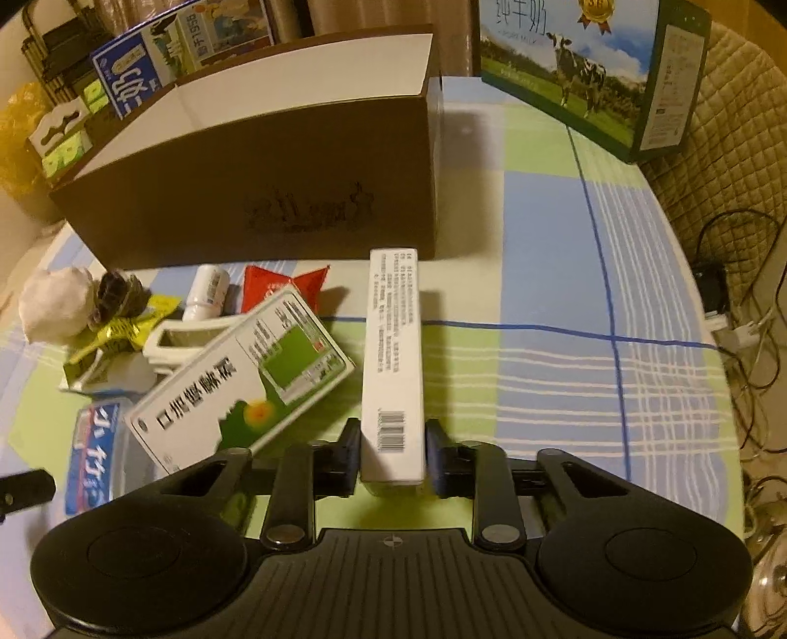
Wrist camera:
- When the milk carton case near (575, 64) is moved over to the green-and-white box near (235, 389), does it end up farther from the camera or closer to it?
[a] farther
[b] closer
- [b] closer
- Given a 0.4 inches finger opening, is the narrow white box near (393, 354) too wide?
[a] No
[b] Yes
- [b] Yes
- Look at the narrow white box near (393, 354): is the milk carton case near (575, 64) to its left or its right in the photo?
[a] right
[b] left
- [a] right
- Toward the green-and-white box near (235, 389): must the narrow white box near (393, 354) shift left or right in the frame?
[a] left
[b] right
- [a] left
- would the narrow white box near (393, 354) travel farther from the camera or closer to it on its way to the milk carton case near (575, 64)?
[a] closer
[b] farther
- [b] farther
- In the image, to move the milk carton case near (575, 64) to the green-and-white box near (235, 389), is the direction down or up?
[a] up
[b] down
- [b] down
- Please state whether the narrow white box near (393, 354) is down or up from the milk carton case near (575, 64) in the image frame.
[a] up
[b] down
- [b] down
